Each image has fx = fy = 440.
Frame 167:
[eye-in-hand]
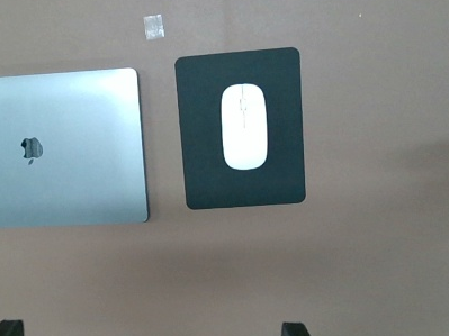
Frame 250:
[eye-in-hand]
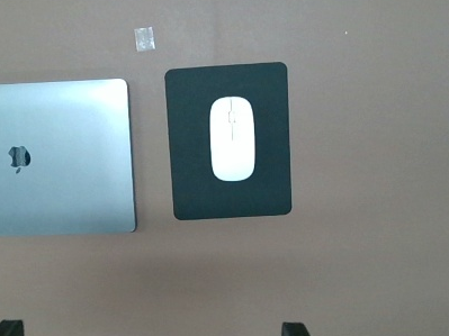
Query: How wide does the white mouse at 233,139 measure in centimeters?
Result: The white mouse at 233,139 measures 6.1cm across.
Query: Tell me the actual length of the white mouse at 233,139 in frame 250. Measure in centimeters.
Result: Lengthwise, the white mouse at 233,139 in frame 250 comes in at around 11.4cm.
